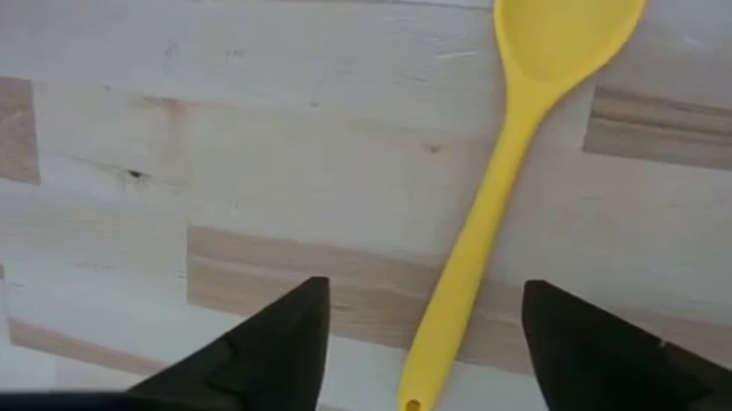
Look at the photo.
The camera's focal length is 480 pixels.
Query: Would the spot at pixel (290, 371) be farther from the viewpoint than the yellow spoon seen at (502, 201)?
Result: no
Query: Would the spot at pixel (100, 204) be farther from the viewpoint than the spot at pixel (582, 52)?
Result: yes
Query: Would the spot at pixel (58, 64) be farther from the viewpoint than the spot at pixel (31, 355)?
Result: no
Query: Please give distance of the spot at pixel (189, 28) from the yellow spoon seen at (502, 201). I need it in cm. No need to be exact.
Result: 14
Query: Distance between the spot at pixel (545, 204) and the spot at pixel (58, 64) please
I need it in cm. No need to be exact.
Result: 21
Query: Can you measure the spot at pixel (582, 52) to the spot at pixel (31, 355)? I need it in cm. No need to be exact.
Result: 29
